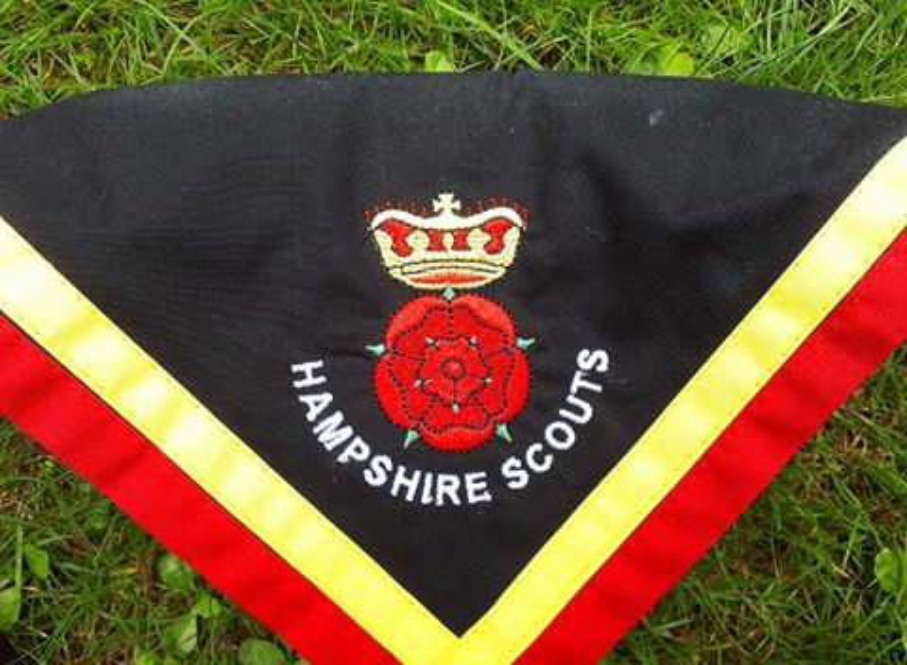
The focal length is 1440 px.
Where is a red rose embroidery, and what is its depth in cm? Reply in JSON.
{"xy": [452, 371], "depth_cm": 37.0}
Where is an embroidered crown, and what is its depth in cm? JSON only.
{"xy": [448, 242], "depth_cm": 36.5}
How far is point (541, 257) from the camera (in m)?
0.369
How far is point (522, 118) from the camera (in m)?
0.369
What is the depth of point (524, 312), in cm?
37.0
